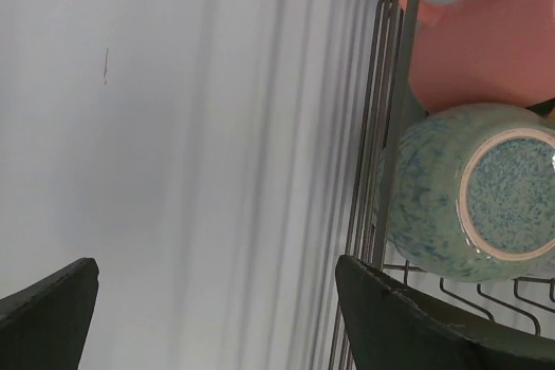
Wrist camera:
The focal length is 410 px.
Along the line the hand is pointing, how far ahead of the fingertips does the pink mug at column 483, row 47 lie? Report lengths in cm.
13.4 centimeters
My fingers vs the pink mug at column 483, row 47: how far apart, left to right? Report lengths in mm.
right 148 millimeters
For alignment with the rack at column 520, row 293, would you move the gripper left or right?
right
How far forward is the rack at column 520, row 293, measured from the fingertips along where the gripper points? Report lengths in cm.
7.9 centimeters
